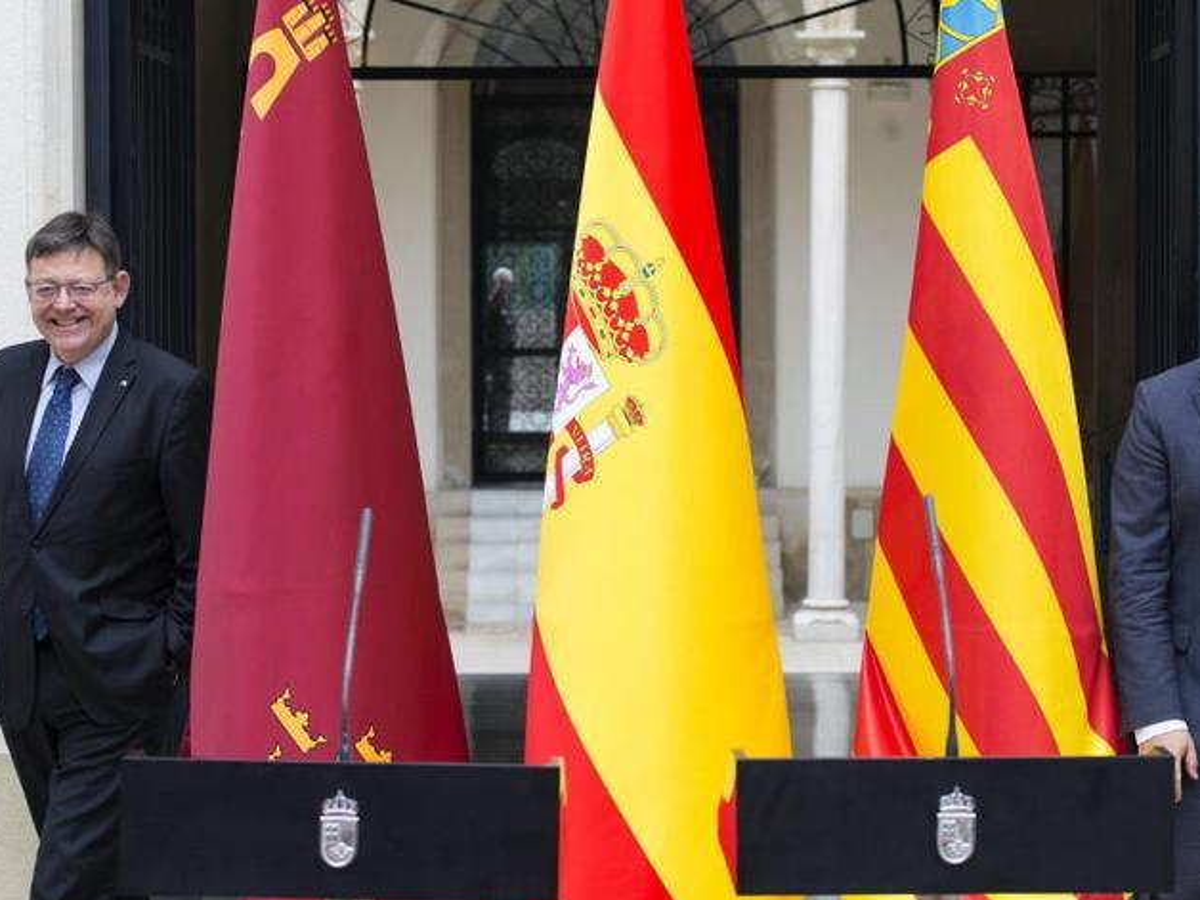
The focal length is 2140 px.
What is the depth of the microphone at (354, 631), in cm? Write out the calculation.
Edge pixels: (365, 507), (342, 762)
True size parallel to the image plane: about 39.4 cm
Apparent size = sqrt((365 - 342)^2 + (762 - 507)^2) = 256 px
Depth = focal length * true size / apparent size = 2140 * 39.4 / 256 = 329.4 cm
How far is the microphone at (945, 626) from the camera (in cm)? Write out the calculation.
Edge pixels: (933, 496), (955, 756)
True size parallel to the image plane: about 38.7 cm
Apparent size = sqrt((955 - 933)^2 + (756 - 496)^2) = 261 px
Depth = focal length * true size / apparent size = 2140 * 38.7 / 261 = 317.3 cm
